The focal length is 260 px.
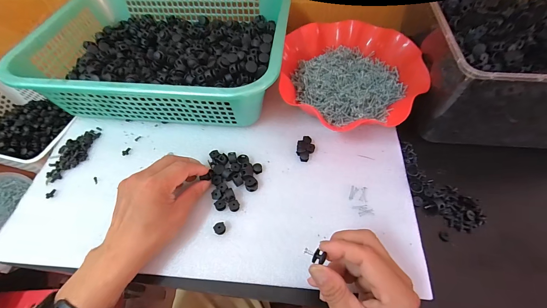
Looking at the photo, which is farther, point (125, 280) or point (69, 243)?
point (69, 243)

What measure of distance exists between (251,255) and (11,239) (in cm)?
30.9

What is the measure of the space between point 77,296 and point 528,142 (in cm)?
59.5

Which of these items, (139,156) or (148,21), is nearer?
(139,156)

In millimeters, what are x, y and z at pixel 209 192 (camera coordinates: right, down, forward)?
(-85, 51, 346)

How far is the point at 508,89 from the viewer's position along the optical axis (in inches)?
11.57

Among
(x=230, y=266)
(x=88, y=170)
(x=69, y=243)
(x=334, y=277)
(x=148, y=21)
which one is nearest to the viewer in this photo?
(x=334, y=277)

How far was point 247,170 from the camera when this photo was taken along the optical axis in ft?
1.169

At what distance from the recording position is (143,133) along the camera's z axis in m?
0.417

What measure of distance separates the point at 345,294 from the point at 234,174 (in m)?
0.195

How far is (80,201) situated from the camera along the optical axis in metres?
0.358

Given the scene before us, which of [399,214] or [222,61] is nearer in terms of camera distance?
[399,214]

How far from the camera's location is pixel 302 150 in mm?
377

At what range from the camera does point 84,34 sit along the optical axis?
482 millimetres

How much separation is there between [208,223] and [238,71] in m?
0.214

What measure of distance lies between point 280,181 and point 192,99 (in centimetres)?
16.3

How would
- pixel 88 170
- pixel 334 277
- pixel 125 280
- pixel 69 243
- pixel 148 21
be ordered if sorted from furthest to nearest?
pixel 148 21
pixel 88 170
pixel 69 243
pixel 125 280
pixel 334 277

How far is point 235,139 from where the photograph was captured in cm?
40.5

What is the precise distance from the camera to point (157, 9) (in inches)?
20.88

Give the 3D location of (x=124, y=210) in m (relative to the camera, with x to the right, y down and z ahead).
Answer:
(-0.156, 0.059, 0.274)

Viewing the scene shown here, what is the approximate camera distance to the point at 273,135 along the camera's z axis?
41.0 centimetres

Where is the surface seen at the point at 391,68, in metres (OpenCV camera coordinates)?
(0.193, -0.141, 0.427)

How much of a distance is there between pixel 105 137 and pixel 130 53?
154 millimetres
